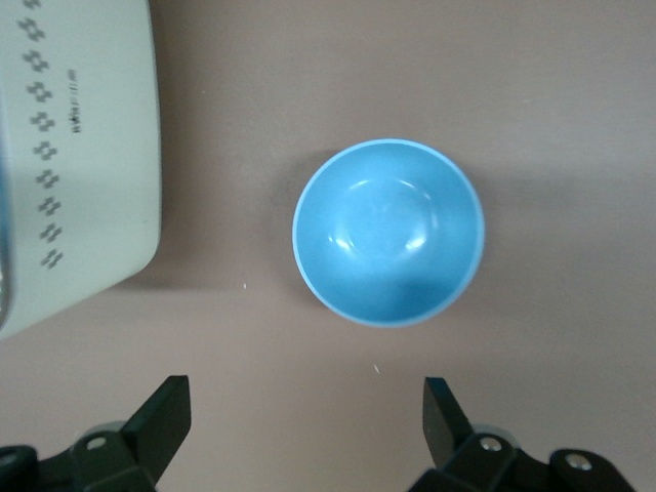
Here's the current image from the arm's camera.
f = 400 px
[request] From where the camera sits, does the spot at pixel (40, 191) lie nearer than the spot at pixel (270, 286)? Reply YES or NO.
[reply] YES
[request] Can you tell how far the spot at pixel (487, 223) is from the camera in millimetres? Leave out the unit.
[reply] 338
[request] Roughly how far is the spot at pixel (118, 365) from the spot at pixel (487, 223) in the actual scene in millimetres? Leave out the unit.
[reply] 358
[request] how far away is the spot at pixel (229, 136) from the camera in this shot
Report lengths in millimetres. Leave out the unit.
[reply] 327
[request] how far away is the spot at pixel (79, 53) from the camera in this shot
Report lengths in millimetres. Leave out the unit.
[reply] 211
[request] How far into the scene is the spot at pixel (606, 406), counting from the camera in millimetres? Leave out the unit.
[reply] 366
